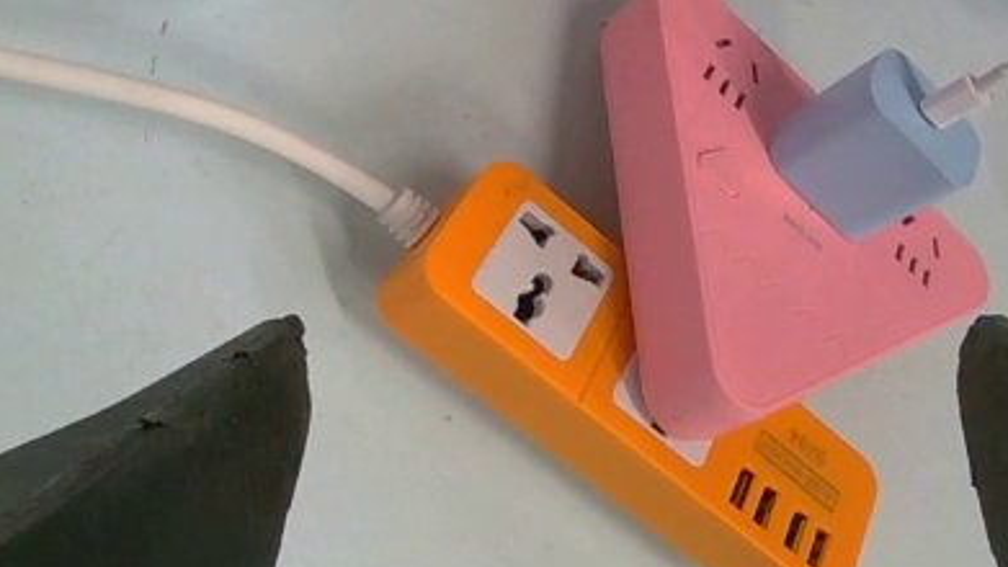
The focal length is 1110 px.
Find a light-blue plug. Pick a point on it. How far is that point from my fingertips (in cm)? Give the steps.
Where the fingertips would meet: pixel (632, 347), depth ~ 14.9 cm
Light-blue plug: pixel (867, 158), depth ~ 30.8 cm
Ahead = object depth - fingertip depth = 30.8 - 14.9 = 15.9 cm
Right of the fingertips ~ 6.3 cm
Down from the fingertips ~ -3.2 cm
Distance = sqrt(ahead**2 + right**2 + down**2) = sqrt(15.9**2 + 6.3**2 + (-3.2)**2) = 17.4 cm
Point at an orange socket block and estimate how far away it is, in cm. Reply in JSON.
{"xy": [504, 295], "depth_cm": 29.2}
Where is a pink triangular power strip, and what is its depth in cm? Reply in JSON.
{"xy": [777, 305], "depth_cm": 30.5}
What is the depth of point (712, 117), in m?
0.318
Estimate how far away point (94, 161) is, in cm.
29.3
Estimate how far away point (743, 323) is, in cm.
29.5
